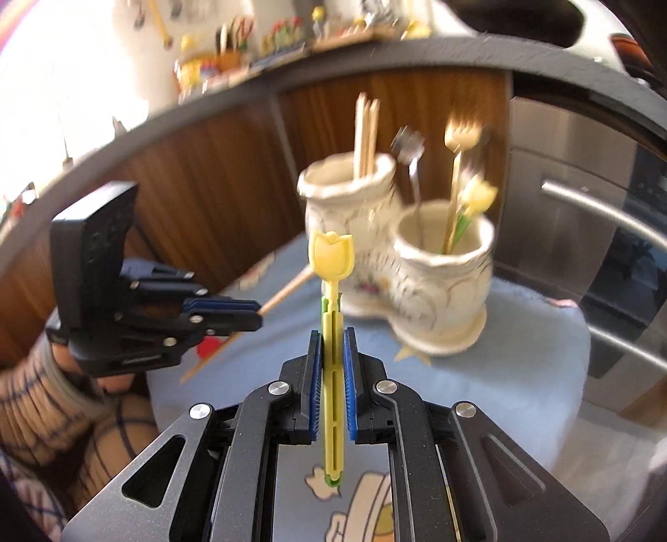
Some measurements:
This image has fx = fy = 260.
Query: Camera distance of the spot at (483, 163)?
[1] 175 mm
[2] 311 mm
[3] 98 mm
Result: [2]
Query: How distant is the spot at (215, 148) from the spot at (163, 184)?
[1] 126 mm
[2] 566 mm
[3] 267 mm
[4] 60 mm
Result: [1]
Query: Checking: how far is the spot at (523, 342) from my camera right now?
[1] 108 mm
[2] 208 mm
Result: [2]
Query: Report the depth value at the spot at (447, 387).
[1] 117 mm
[2] 205 mm
Result: [2]
Query: From the camera's point of view, is the spot at (163, 184) or the spot at (163, 359) farther away?
[1] the spot at (163, 359)
[2] the spot at (163, 184)
Result: [2]
Query: Is the distance from the camera to the spot at (299, 321) smaller than the distance from the camera to the spot at (215, 148)?
[1] Yes
[2] No
Result: [1]
Query: How far is the spot at (447, 387) away from the spot at (299, 321)?
[1] 179 mm
[2] 266 mm
Result: [1]
Query: what's the real distance the spot at (523, 342) to the spot at (163, 359)
[1] 314 mm
[2] 180 mm
[3] 103 mm
[4] 548 mm
Result: [1]
